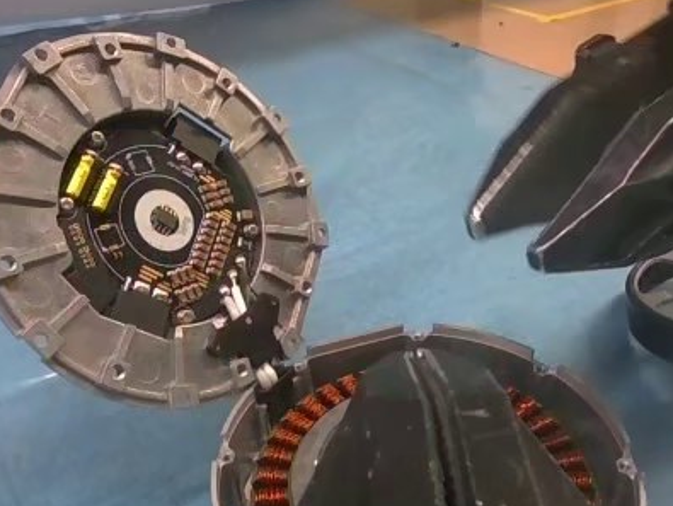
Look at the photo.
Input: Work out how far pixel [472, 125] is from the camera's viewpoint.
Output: 15.6 in.
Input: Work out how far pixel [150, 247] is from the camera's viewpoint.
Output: 6.3 in.
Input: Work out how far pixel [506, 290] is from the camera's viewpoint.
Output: 10.1 in.
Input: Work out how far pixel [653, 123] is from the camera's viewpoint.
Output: 4.8 in.
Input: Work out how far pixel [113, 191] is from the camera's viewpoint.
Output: 6.2 in.
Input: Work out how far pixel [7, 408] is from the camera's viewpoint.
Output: 8.2 in.
